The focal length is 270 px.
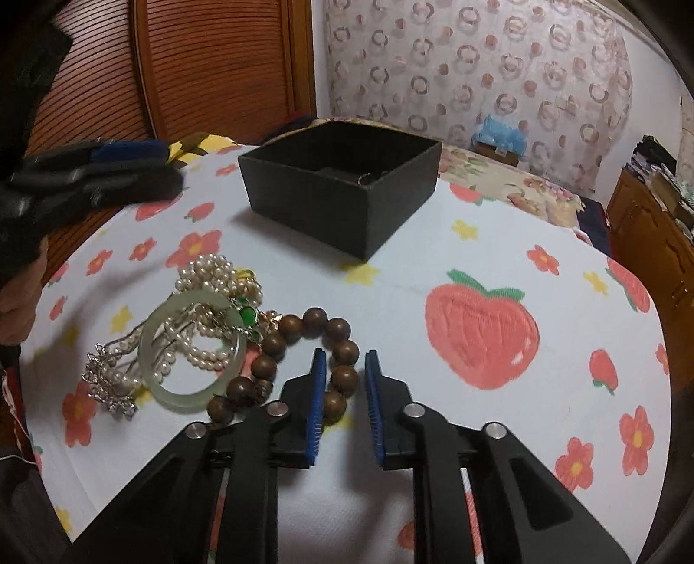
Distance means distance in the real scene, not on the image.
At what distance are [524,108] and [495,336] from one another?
1.99 m

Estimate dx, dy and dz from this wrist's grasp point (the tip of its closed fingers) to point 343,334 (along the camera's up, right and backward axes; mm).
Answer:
(15, -2, -9)

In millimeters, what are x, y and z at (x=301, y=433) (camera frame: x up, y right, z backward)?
(-42, -13, -71)

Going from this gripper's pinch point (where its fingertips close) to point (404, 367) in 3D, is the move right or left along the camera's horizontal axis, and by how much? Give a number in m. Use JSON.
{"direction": "right", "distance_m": 0.029}

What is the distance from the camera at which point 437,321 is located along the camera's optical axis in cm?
15.0

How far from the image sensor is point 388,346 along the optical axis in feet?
0.46

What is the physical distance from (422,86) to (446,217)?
1923mm

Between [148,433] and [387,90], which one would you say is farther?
[387,90]

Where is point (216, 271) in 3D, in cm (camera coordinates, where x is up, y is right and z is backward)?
(1.4, -8.4, -15.8)

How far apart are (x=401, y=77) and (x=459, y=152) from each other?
3.356ft

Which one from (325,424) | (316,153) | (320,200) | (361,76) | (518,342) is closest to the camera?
(325,424)

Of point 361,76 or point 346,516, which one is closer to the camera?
point 346,516

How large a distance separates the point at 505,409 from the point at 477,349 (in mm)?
39

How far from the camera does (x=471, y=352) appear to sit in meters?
0.14

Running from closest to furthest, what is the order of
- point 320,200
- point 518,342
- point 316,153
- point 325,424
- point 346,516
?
point 346,516 < point 325,424 < point 518,342 < point 320,200 < point 316,153

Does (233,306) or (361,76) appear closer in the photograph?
(233,306)

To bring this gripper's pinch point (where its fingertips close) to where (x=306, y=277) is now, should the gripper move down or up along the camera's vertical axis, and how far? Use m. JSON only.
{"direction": "up", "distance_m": 0.047}

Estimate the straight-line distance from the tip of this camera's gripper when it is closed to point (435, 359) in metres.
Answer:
0.05

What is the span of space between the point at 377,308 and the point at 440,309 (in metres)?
0.04

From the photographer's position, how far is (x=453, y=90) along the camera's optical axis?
1357 millimetres

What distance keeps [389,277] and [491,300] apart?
2.80 inches

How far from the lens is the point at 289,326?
139mm

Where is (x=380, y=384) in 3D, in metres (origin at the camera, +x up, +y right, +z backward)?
(-0.033, 0.013, -0.093)

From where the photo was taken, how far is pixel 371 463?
0.336 ft

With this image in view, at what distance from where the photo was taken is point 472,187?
84.9 centimetres

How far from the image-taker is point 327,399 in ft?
0.37

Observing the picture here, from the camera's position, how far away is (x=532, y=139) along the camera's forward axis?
4.211ft
